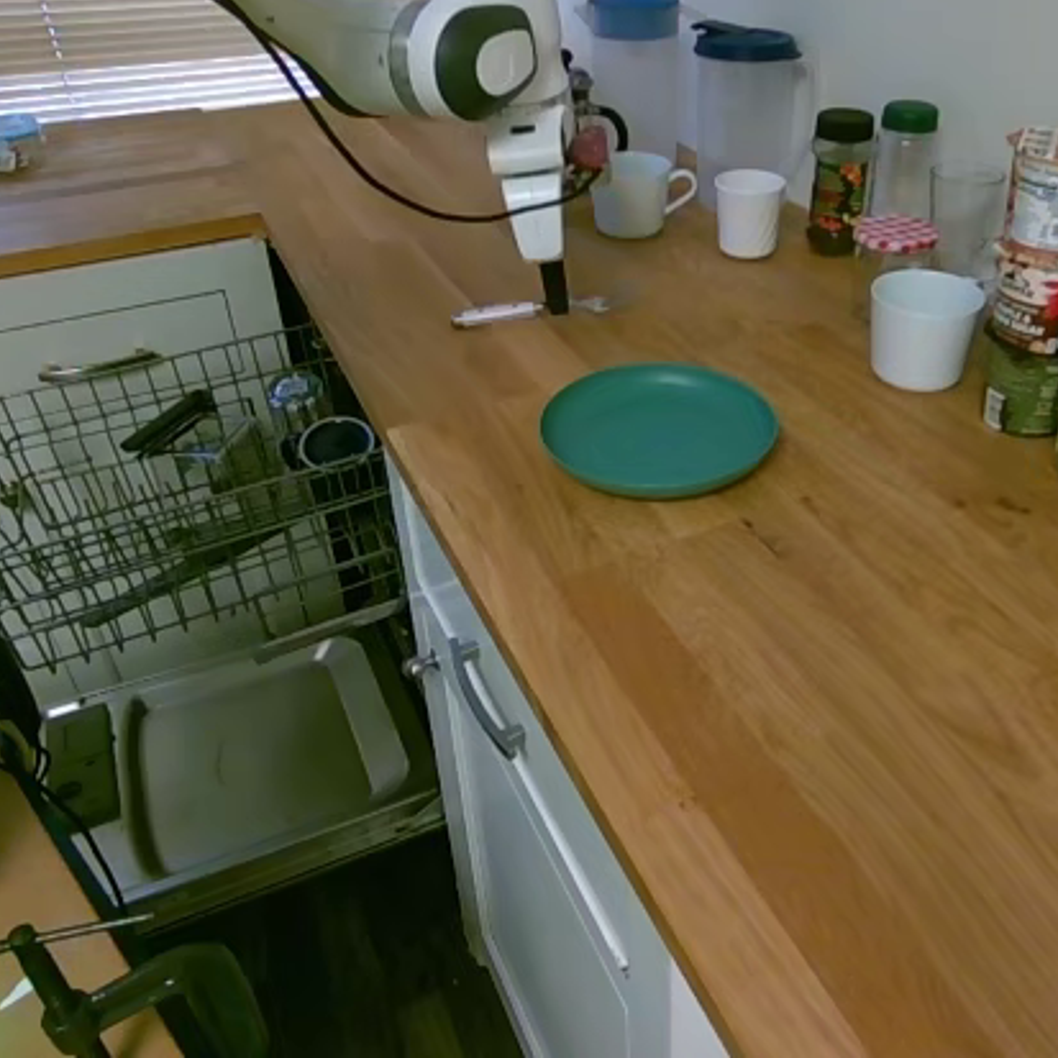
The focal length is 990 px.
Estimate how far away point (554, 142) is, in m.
0.84
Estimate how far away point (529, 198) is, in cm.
85.1
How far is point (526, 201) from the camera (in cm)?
85.2
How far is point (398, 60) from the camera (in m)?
0.77
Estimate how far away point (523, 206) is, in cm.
85.3
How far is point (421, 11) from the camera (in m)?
0.76
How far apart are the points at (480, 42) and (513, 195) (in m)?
0.13
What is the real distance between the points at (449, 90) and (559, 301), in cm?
28.1
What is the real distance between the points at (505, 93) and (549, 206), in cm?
10.2
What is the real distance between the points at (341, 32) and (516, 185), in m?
0.18
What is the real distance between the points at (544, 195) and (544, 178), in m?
0.01
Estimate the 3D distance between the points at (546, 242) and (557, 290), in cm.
12.8
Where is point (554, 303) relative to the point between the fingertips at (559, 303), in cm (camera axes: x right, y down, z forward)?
-0.4, 0.2, -1.1
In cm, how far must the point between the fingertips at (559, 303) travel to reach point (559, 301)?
1.3
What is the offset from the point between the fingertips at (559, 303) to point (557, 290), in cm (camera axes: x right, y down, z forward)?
0.0, -1.0, -2.2
